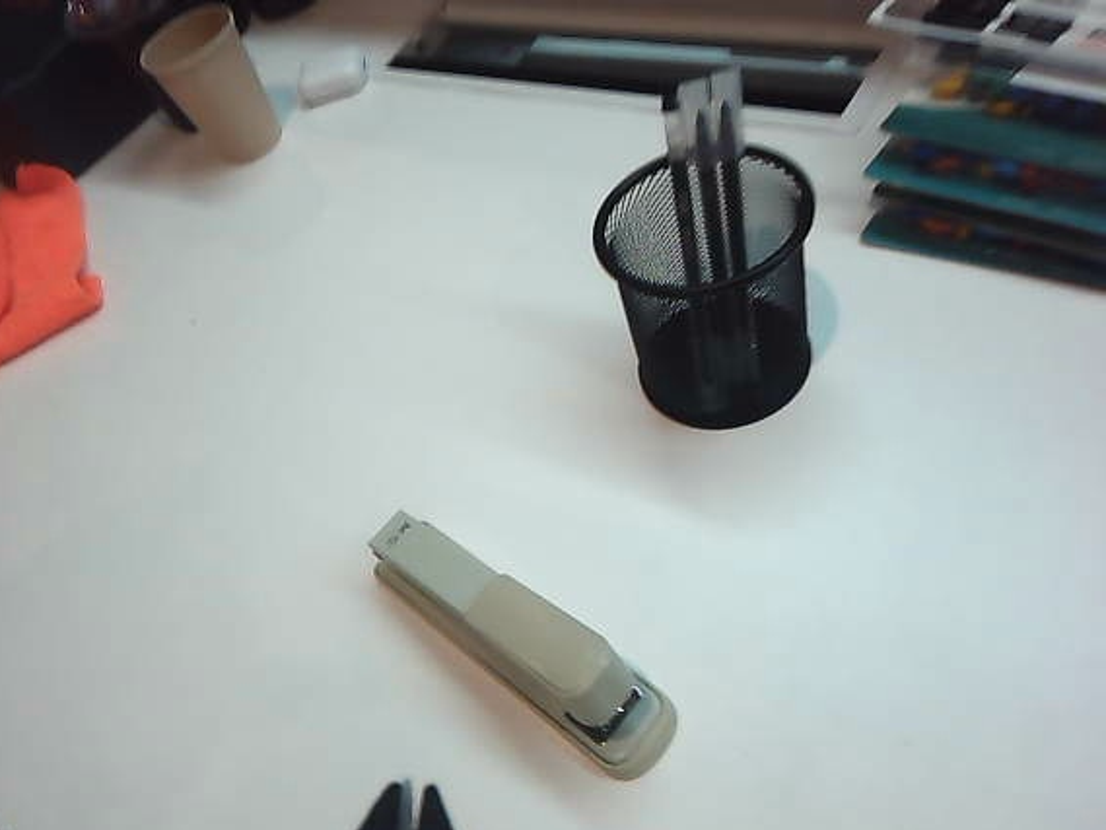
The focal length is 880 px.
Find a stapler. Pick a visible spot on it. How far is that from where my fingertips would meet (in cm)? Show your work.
Where the fingertips would meet: at (412, 807), depth ≈ 9.6 cm
Stapler: at (558, 665), depth ≈ 31.7 cm
Forward = object depth - fingertip depth = 31.7 - 9.6 = 22.1 cm
Right of the fingertips ≈ 3.2 cm
Down from the fingertips ≈ 3.5 cm
Distance = sqrt(forward^2 + right^2 + down^2) = sqrt(22.1^2 + 3.2^2 + 3.5^2) = 22.6 cm
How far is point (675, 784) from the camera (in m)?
0.337
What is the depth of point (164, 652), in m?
0.451
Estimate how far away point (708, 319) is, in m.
0.363
